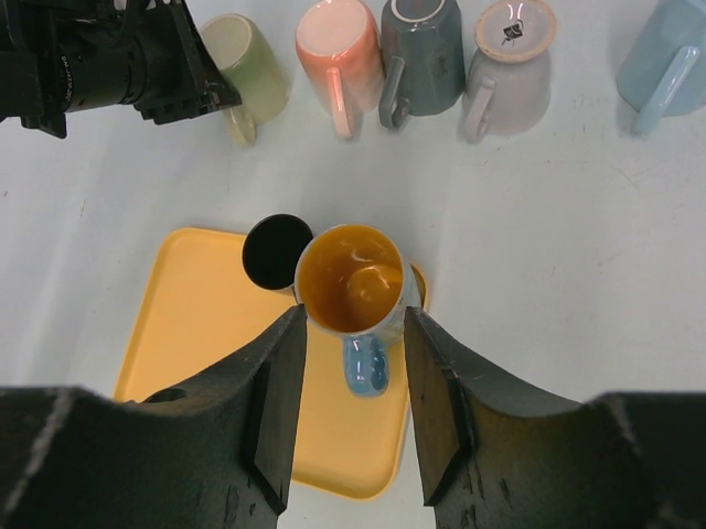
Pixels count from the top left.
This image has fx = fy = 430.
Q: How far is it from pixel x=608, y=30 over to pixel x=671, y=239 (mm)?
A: 232 mm
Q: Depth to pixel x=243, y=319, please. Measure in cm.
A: 45.1 cm
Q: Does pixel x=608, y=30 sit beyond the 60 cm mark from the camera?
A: no
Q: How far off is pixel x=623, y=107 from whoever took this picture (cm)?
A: 41.7 cm
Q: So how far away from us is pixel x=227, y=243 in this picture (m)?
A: 0.479 m
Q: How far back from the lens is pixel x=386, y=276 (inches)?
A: 16.5 in
